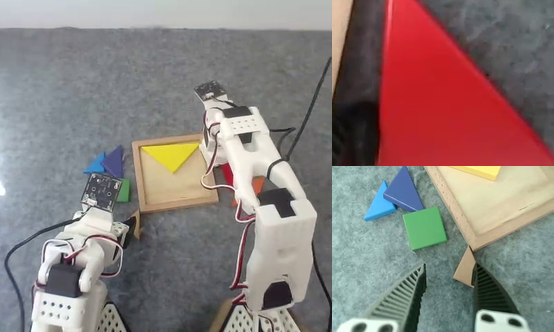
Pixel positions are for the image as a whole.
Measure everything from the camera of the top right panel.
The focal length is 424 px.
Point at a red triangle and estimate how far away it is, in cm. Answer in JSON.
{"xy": [443, 128], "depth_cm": 11.2}
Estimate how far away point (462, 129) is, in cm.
11.2
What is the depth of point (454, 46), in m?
0.10
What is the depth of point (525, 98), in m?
0.12
